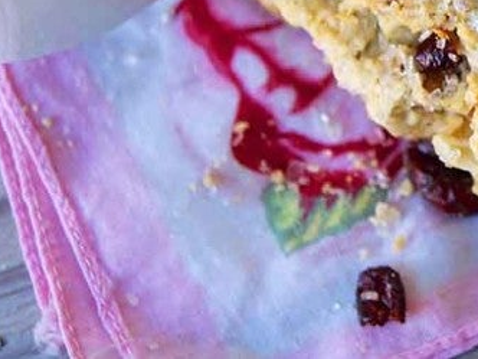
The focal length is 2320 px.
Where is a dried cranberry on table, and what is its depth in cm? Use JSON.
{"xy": [441, 182], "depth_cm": 39.6}
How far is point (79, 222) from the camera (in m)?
0.396
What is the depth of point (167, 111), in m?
0.403
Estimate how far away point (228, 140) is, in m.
0.403
